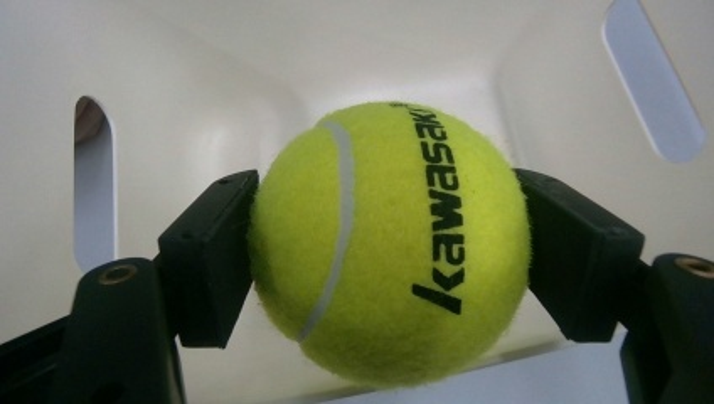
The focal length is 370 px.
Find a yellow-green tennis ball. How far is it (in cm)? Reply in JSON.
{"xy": [389, 236], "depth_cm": 6.9}
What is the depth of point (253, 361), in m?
0.229
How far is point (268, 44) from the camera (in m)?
0.225
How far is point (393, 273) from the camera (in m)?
0.069
